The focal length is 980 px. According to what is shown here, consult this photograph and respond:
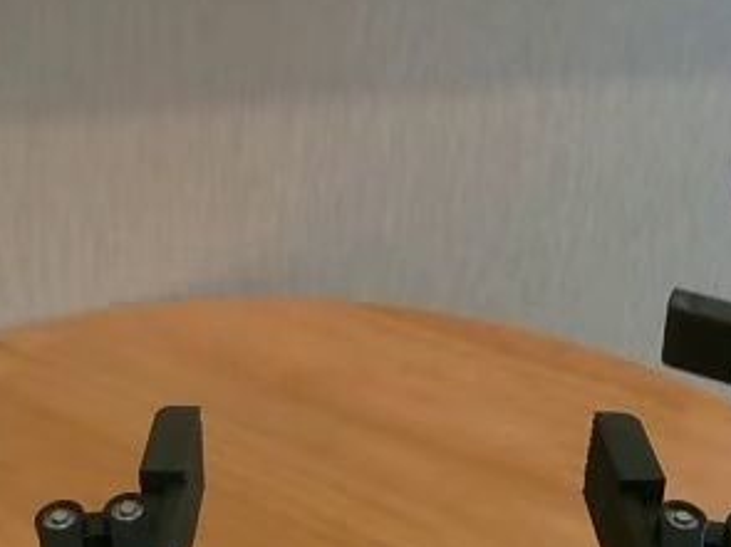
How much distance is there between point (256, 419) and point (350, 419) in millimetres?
47

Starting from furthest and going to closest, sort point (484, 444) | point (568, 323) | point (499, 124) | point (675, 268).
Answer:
point (675, 268) > point (568, 323) > point (499, 124) > point (484, 444)

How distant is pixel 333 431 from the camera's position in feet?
1.587

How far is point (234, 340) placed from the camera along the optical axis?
0.554 metres

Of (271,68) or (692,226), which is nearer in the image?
(271,68)

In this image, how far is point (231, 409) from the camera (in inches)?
19.41

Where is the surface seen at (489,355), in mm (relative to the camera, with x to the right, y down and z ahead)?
(71, 46, 566)

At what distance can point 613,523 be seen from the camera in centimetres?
16.3

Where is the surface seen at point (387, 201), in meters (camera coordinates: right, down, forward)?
(0.015, -0.049, 0.658)

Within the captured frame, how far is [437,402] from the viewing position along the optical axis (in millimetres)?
515

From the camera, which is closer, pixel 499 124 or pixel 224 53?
pixel 224 53

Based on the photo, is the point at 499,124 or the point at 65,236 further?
the point at 499,124

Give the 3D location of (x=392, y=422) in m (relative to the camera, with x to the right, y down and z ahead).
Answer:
(0.013, 0.074, 0.495)

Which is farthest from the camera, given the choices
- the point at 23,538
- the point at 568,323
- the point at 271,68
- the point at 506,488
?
the point at 568,323

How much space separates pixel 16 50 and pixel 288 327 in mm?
216

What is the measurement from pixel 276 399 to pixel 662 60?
17.31 inches

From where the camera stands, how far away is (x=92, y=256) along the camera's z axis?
55.3cm

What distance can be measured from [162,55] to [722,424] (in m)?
0.358

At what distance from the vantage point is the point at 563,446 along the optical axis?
0.491m

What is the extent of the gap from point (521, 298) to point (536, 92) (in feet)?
0.558

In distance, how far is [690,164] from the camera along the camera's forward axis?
0.826 m

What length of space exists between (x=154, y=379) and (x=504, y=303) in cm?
33.8

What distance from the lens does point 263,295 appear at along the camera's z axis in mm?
633
